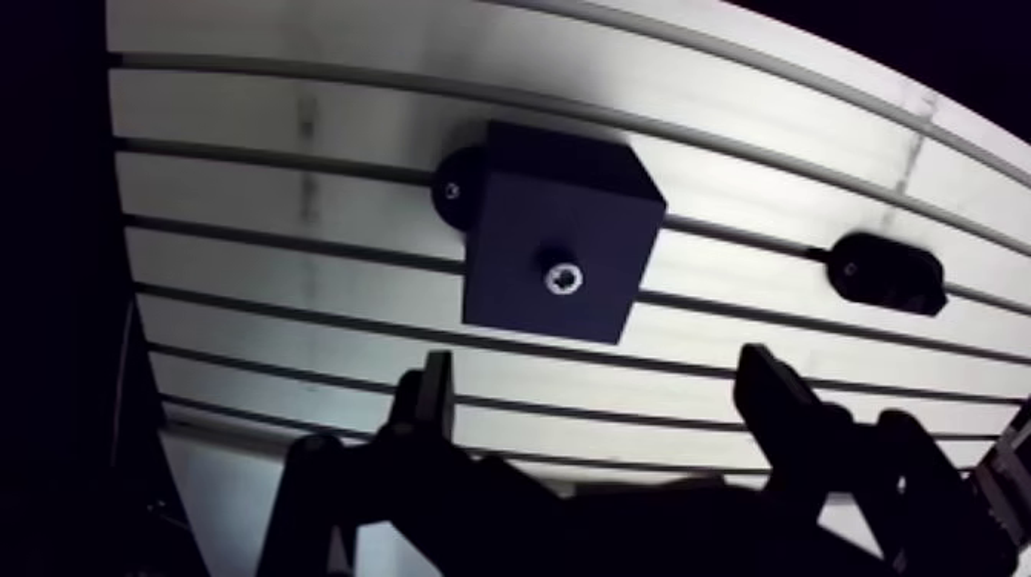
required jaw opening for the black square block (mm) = 74
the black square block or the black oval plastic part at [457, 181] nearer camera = black square block
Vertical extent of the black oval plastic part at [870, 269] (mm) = 39
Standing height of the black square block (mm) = 77
